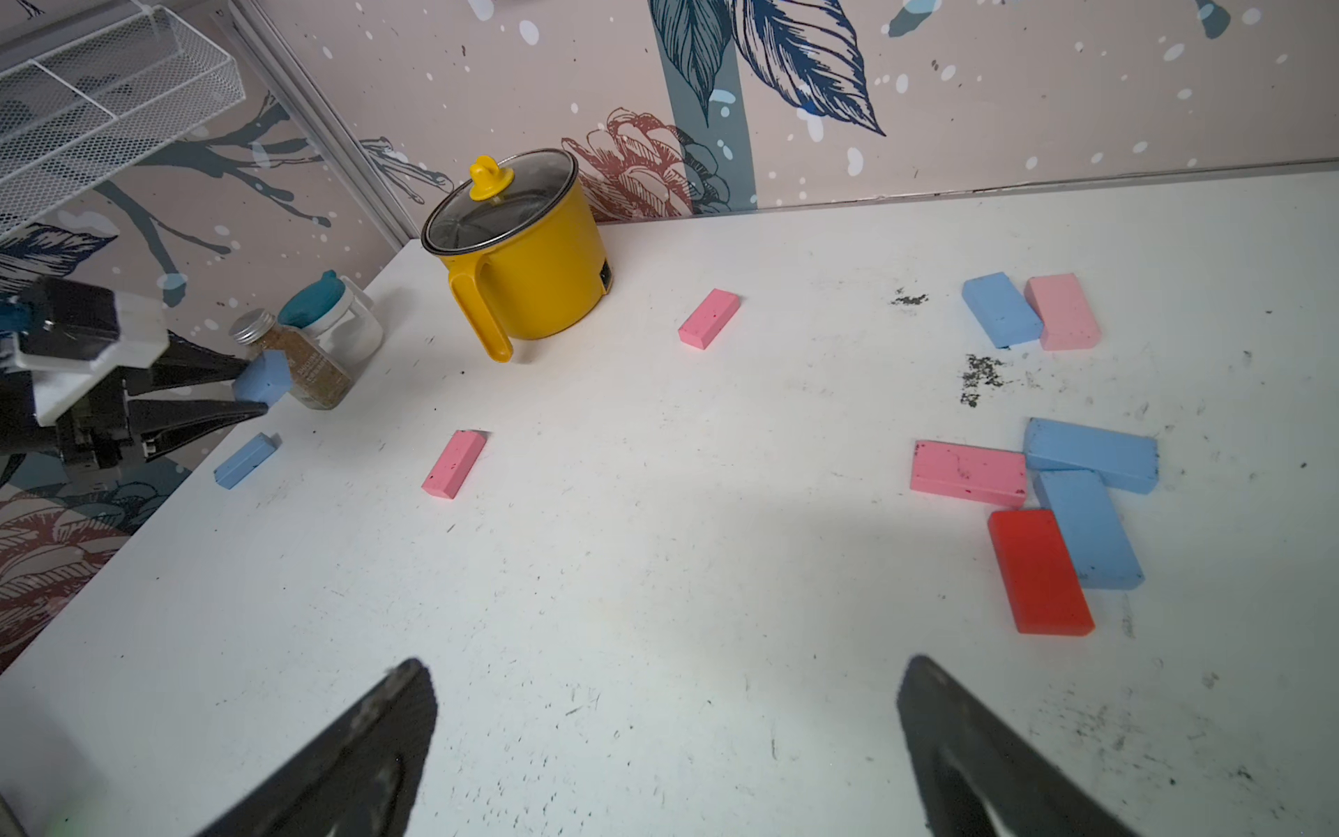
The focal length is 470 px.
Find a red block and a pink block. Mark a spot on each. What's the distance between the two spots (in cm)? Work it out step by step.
Red block: at (1039, 571), depth ≈ 25.2 cm
Pink block: at (969, 472), depth ≈ 29.2 cm
Offset in the image plane ≈ 4.7 cm
Depth offset = 29.2 - 25.2 = 4.0 cm
Distance = √(offset in the image plane² + depth offset²) = √(4.7² + 4.0²) = 6.2 cm
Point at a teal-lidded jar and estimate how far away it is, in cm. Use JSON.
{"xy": [330, 318], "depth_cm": 55.6}
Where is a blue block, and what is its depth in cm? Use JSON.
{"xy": [1091, 455], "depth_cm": 27.8}
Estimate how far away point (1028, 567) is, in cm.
25.5
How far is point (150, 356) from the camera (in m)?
0.27
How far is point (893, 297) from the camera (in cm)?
41.4
